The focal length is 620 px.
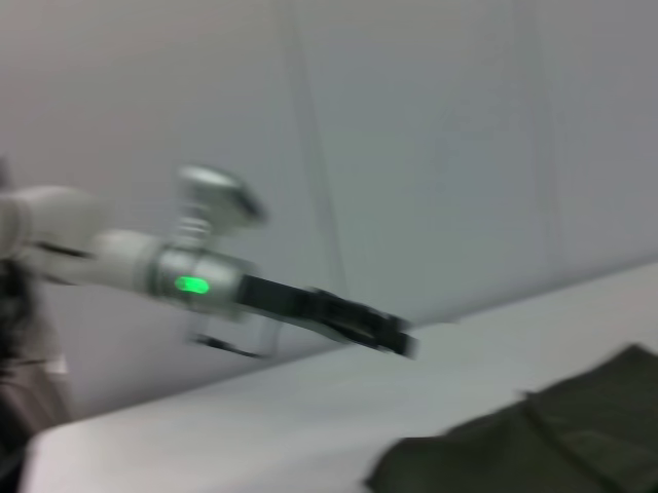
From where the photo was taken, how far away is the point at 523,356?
2.525 feet

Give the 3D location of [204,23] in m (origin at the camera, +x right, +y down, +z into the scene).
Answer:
(-0.163, -0.283, 0.785)

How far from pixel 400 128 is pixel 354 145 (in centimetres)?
7.7

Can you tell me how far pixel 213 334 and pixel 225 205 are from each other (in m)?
0.370

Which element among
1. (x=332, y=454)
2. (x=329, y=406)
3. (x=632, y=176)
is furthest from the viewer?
(x=632, y=176)

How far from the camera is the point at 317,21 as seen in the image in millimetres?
836

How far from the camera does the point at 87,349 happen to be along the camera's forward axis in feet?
2.693

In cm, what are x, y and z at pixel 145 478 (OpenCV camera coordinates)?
(-19.1, 23.2, 63.5)

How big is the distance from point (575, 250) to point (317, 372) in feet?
1.671

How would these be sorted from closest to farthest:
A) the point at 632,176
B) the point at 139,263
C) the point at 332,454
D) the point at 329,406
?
the point at 139,263
the point at 332,454
the point at 329,406
the point at 632,176

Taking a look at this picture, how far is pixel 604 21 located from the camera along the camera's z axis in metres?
1.006

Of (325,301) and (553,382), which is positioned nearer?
(325,301)

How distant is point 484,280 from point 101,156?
0.599 m

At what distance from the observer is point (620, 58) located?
1.026m

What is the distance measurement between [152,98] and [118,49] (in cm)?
6.6

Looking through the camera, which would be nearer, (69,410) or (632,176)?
(69,410)

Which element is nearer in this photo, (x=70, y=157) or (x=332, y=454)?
(x=332, y=454)

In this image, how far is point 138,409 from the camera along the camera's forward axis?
2.650 feet

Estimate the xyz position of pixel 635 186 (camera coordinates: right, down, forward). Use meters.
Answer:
(0.513, -0.107, 1.072)

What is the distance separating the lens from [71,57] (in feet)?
2.435

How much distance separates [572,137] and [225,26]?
57.8 centimetres

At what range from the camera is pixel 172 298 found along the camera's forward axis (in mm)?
524

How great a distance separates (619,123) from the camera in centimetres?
104.4
